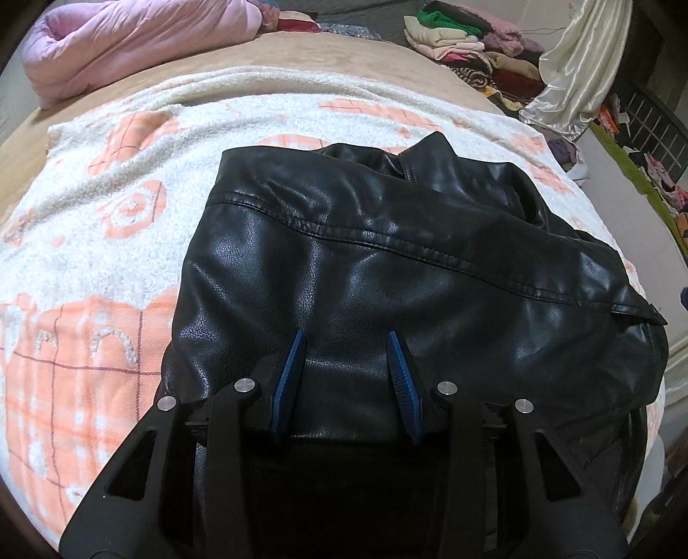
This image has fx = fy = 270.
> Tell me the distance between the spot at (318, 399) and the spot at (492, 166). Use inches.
The distance is about 12.6 in.
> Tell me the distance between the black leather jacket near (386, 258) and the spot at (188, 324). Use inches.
The distance is about 3.9 in.
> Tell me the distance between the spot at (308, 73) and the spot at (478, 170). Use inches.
The distance is about 11.5 in.
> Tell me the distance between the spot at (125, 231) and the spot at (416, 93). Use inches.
The distance is about 20.8 in.
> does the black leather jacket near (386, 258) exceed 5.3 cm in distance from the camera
yes
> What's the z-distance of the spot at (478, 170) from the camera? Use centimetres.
Approximately 26.2 cm.
